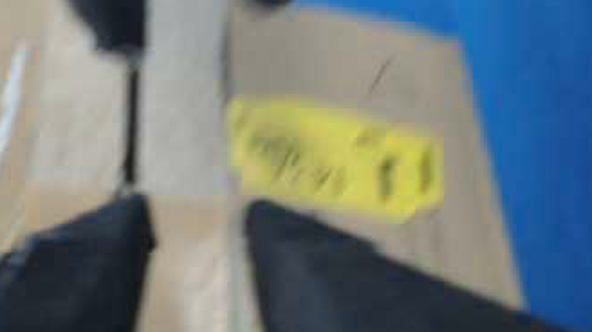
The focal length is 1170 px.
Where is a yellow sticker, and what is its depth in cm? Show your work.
Pixel: (298, 152)
Opposite edges: (230, 140), (443, 177)
Size in the image = √((443 − 230)² + (177 − 140)²) = 216 px
True size ≈ 6.1 cm
Distance = focal length × true size / size in the image = 1170 × 6.1 / 216 = 33.0 cm
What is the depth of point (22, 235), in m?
0.283
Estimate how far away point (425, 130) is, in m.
0.337
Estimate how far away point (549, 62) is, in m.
0.547
